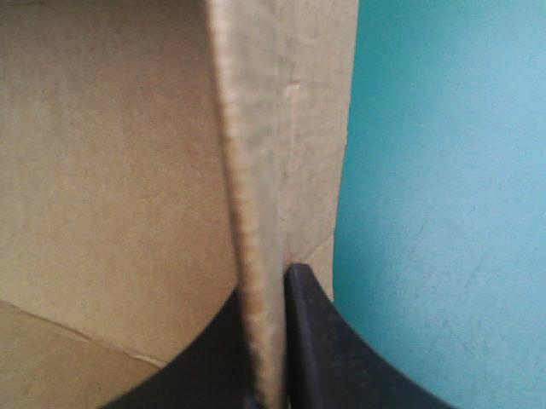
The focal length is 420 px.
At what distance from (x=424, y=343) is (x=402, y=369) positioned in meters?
0.03

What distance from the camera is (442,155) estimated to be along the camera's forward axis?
35.9 centimetres

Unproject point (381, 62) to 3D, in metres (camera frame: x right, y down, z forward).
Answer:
(0.105, -0.117, 0.404)

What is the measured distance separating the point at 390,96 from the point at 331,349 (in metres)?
0.35

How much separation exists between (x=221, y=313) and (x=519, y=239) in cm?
30.6

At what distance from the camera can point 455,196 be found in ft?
1.13

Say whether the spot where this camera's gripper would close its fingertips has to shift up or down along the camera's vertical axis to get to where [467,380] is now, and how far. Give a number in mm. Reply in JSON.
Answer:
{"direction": "down", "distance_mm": 105}

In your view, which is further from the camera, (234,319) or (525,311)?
(525,311)

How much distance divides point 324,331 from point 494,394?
0.909 feet

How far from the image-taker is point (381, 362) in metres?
0.07

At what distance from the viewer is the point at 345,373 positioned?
6.9 cm

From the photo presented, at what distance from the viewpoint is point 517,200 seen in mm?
332

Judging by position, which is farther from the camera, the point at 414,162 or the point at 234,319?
the point at 414,162

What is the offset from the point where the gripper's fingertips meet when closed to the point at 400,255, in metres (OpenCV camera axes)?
(0.101, 0.024, 0.217)

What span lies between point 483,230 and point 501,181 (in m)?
0.04

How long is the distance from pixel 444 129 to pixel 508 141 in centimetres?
5.1

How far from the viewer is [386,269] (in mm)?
337

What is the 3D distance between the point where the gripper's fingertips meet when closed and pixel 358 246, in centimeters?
23.8

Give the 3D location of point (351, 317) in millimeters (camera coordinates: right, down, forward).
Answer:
(62, 104, 332)

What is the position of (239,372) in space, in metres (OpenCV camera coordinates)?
(-0.005, 0.030, 0.069)

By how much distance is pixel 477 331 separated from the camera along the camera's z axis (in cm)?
30.8

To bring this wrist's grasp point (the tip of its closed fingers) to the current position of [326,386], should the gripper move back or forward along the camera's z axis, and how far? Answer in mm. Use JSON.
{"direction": "back", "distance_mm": 58}

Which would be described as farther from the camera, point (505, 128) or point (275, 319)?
point (505, 128)

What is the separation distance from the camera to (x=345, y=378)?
0.07 m

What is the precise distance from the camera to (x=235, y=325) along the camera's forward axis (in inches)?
3.36
